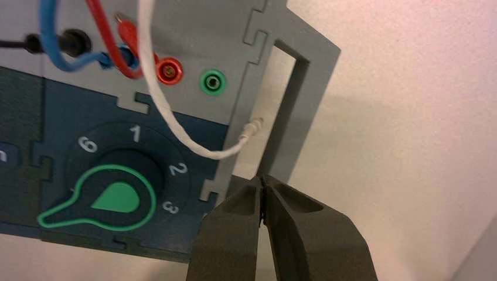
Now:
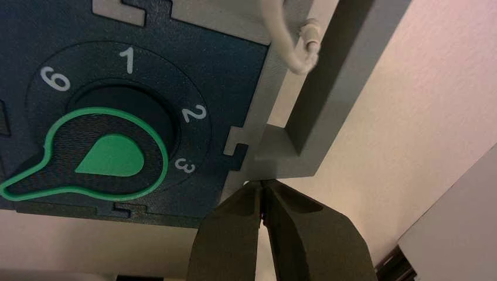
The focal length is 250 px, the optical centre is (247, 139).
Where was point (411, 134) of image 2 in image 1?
[435, 170]
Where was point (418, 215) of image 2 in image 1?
[463, 247]
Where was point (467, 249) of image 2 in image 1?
out of view
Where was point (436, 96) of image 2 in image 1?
[449, 136]
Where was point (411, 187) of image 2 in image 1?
[448, 218]
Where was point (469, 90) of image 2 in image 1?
[477, 128]
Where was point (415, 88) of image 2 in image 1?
[429, 132]
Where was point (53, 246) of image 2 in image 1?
out of view
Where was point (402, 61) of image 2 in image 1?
[413, 113]
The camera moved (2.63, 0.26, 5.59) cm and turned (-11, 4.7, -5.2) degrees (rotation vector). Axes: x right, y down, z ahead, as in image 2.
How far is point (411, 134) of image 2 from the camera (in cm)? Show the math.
Same point in image 1: (435, 170)
Lens distortion: small
With the camera's turn undone = (435, 170) rotated by (11, -4.7, 5.2) degrees = (402, 136)
Disparity in x = 402 − 411 = -9 px, too small to triangulate
Estimated depth ≈ 24.2 cm
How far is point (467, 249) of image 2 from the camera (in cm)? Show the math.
Same point in image 1: out of view, so can't triangulate
Estimated depth ≈ 27.2 cm
